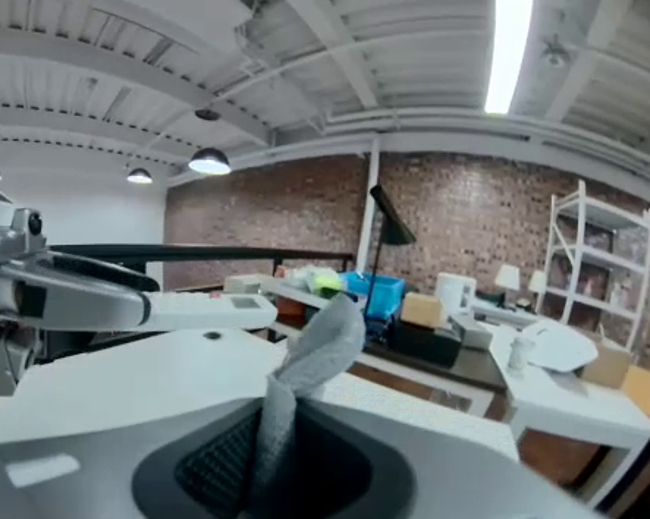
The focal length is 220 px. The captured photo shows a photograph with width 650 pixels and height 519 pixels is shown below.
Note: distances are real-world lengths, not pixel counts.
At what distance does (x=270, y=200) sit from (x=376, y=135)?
182.0 cm

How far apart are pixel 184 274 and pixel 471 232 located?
216.93 inches

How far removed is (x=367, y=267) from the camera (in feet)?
9.235

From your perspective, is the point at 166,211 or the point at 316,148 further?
the point at 166,211

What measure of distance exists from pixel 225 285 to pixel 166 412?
2.594 feet

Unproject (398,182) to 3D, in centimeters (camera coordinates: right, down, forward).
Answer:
(88.6, -92.2, 264.3)

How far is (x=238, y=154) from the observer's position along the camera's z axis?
390.2cm

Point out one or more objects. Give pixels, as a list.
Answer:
- cloth [308,354]

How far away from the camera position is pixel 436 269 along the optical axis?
243.9cm

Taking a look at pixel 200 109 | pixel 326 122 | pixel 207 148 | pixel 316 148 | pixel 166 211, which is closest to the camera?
pixel 200 109

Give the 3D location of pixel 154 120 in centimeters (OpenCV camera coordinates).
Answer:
(-259.4, -238.8, 268.5)

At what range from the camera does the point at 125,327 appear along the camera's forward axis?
0.092 metres

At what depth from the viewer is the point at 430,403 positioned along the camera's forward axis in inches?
14.56

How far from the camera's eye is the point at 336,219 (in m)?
2.993

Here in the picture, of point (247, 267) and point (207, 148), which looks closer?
point (207, 148)

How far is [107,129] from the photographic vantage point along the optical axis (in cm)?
232.5

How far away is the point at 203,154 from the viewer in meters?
2.152

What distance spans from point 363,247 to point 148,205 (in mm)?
5375
